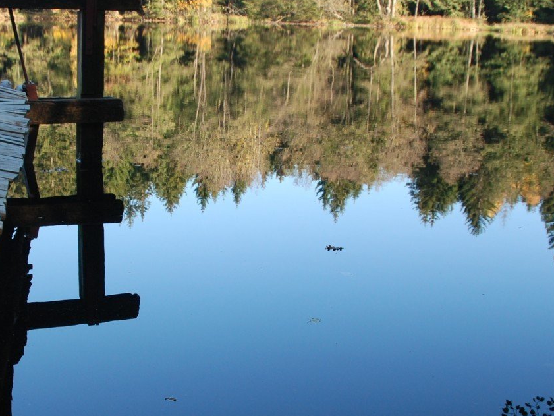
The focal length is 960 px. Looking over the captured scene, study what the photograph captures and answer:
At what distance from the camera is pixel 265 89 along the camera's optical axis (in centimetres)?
2599

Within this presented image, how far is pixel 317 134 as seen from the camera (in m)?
19.8

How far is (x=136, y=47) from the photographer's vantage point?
1525 inches

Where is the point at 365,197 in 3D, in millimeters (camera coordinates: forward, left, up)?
(14536, -1328, 150)

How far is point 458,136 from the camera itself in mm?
19662

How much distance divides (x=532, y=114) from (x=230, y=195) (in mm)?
11012

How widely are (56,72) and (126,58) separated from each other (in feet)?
20.7

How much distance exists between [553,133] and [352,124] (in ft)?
13.6

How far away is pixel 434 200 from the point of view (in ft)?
47.1

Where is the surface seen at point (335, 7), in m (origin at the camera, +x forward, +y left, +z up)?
(55.61, -3.29, 11.39)

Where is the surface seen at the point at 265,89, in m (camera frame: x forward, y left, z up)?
(25.86, 0.34, 3.14)

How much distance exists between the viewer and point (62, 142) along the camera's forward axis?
1740cm

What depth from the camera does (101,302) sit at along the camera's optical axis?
8657mm

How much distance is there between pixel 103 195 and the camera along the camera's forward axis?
12.2 meters

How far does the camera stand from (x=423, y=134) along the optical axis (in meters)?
19.9

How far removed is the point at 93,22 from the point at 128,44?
96.5ft
